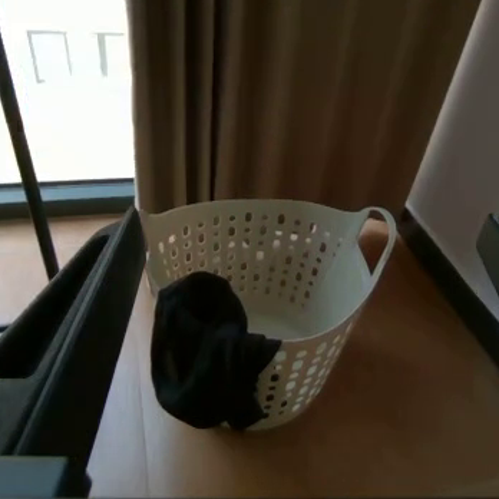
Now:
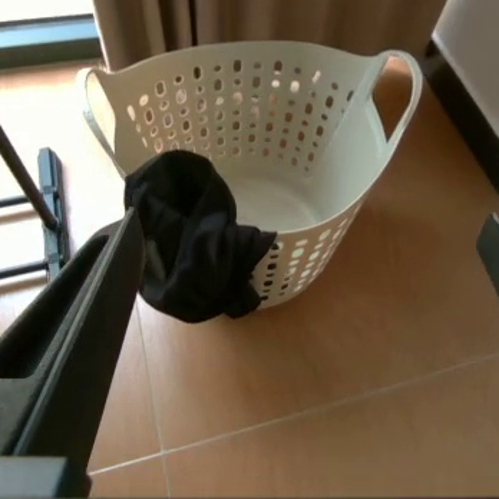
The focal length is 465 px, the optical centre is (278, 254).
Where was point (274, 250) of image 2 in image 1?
[278, 358]
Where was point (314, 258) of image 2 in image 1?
[312, 374]
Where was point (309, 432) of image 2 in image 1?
out of view
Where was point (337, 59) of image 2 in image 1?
[329, 214]
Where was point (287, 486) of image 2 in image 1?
out of view
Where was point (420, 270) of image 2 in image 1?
[409, 401]
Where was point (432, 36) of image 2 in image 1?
[405, 205]
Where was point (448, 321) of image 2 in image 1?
[438, 450]
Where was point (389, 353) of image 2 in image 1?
[382, 479]
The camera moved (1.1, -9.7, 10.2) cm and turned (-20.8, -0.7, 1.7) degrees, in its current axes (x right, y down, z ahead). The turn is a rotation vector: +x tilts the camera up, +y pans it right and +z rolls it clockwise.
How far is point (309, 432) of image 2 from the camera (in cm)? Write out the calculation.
Same point in image 1: out of view, so can't triangulate
Depth by eye ≈ 73.5 cm
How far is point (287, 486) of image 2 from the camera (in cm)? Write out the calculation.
Same point in image 1: out of view, so can't triangulate
Depth by eye ≈ 68.9 cm
